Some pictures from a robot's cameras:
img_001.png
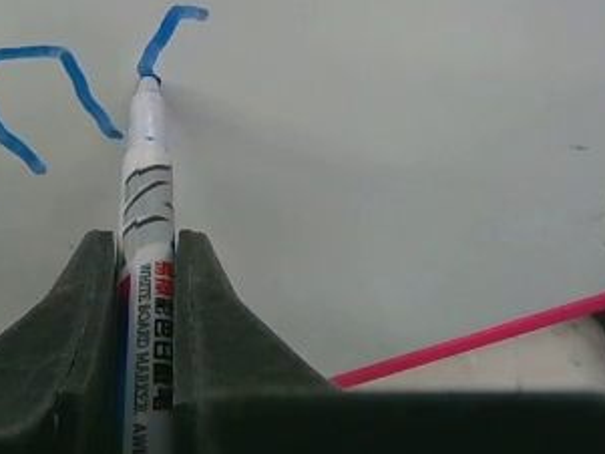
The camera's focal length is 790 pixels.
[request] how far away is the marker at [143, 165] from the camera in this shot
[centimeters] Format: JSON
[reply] {"value_cm": 15}
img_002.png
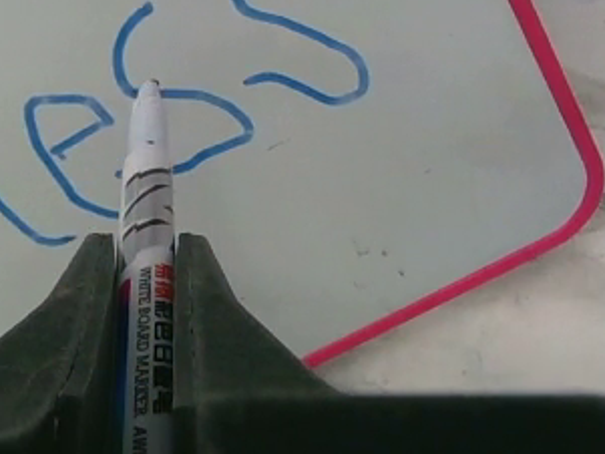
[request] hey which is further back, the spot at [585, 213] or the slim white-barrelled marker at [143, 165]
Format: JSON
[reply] {"value": "spot at [585, 213]"}
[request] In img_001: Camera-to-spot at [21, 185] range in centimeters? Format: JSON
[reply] {"value_cm": 19}
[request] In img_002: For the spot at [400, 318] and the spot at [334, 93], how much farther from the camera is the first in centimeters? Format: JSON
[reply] {"value_cm": 4}
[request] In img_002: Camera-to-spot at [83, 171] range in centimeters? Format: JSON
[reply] {"value_cm": 25}
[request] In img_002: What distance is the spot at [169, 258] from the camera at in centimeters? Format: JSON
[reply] {"value_cm": 13}
